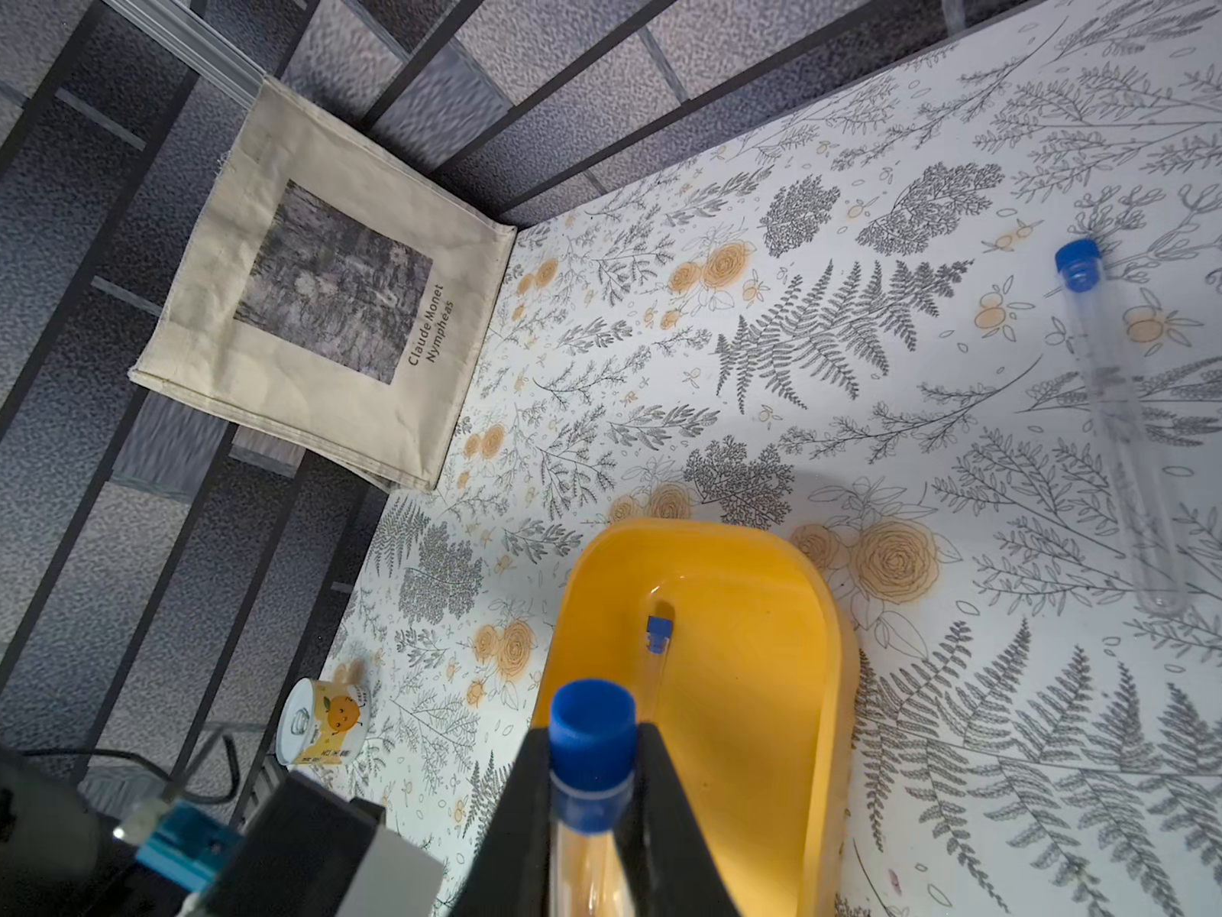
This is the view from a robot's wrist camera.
1. What's the camera's distance to the yellow tray at (753, 708)?
A. 27.9 cm B. 12.9 cm C. 59.9 cm D. 128.9 cm
A.
2. Teleop here, how wide is the small printed can at (325, 711) so I can set the jaws?
A. 8.7 cm B. 41.0 cm C. 18.9 cm
A.
3. What depth would a depth sensor at the camera report for the small printed can at (325, 711)?
A. 35.7 cm B. 50.9 cm
B.
4. Estimate, in the real 3D scene, the distance from the yellow tray at (753, 708) to the small printed can at (325, 711).
A. 43.1 cm B. 21.8 cm C. 30.6 cm
A.
